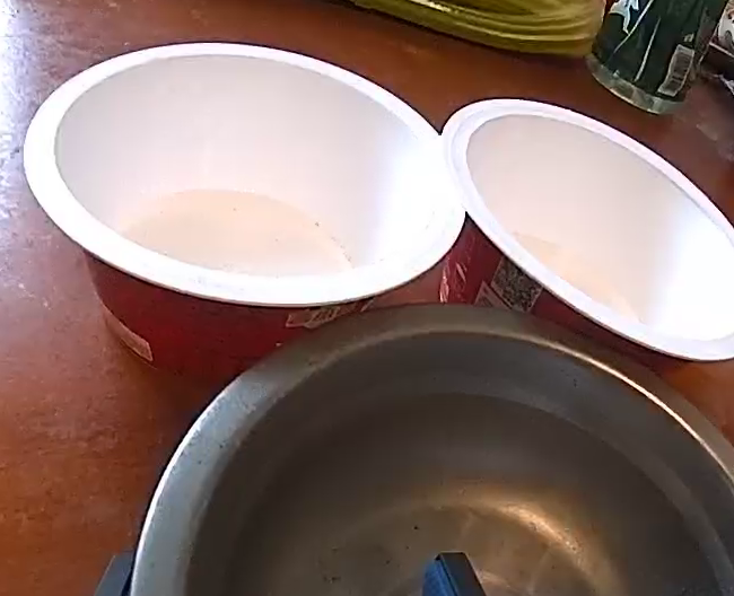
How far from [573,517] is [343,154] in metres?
0.12

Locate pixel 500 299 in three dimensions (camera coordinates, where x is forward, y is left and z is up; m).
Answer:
(0.178, -0.035, 0.000)

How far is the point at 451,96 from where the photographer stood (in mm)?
330

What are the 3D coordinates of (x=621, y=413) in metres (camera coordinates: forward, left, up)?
(0.157, -0.061, -0.026)

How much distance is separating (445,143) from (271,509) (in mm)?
109

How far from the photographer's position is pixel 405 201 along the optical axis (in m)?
0.18

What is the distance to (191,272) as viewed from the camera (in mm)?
131

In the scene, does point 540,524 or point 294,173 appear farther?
point 294,173

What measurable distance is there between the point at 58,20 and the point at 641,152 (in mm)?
271

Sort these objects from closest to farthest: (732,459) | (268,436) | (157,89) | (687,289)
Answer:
(268,436) < (732,459) < (157,89) < (687,289)

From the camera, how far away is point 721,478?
0.15 meters

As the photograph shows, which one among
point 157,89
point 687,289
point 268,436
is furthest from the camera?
point 687,289

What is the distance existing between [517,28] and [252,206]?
23.4 centimetres

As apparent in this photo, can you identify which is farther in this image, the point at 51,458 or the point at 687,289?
the point at 687,289

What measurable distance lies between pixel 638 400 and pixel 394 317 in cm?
6.2

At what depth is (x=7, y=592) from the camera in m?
0.12

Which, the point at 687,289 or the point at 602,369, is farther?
the point at 687,289

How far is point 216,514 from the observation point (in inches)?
4.38

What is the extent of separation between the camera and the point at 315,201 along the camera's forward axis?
0.22 m

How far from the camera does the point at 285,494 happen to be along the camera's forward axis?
0.13m

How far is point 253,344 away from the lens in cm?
15.6

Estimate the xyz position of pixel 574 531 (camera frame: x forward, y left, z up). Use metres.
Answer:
(0.160, -0.053, -0.056)

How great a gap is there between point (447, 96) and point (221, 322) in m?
0.22
